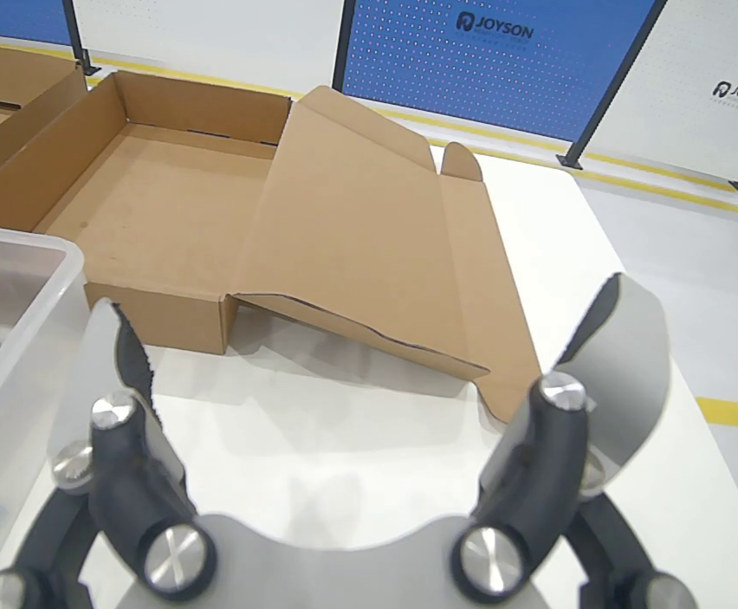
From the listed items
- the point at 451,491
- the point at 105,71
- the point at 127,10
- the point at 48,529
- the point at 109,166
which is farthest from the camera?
the point at 105,71

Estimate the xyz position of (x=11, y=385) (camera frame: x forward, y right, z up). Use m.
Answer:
(0.184, -0.171, -0.040)

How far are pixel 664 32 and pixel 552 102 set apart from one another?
1.944 feet

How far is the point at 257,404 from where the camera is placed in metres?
0.297

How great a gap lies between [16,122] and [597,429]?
0.516 m

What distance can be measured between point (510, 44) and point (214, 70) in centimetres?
163.0

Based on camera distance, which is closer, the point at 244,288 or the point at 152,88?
the point at 244,288

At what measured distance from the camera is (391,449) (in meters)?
0.299

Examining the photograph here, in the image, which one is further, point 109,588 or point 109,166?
point 109,166

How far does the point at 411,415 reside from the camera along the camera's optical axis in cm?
31.8

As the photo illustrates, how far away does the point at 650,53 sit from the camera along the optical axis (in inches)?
81.42

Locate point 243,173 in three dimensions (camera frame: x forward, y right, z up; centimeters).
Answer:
(46.2, -14.4, 15.1)

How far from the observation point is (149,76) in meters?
0.442

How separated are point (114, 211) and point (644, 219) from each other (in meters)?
2.550

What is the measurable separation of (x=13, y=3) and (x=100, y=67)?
1.755 ft

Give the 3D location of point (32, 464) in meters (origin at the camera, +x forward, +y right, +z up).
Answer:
(0.225, -0.196, -0.094)

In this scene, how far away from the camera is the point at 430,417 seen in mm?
320

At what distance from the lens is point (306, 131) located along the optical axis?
1.426ft

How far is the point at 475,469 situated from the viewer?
0.994 feet

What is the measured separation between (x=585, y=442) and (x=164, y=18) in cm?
271.9

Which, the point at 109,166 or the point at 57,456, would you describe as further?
the point at 109,166

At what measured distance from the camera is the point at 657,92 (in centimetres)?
221.2

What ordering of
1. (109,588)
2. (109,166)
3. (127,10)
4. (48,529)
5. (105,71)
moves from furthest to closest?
1. (105,71)
2. (127,10)
3. (109,166)
4. (109,588)
5. (48,529)
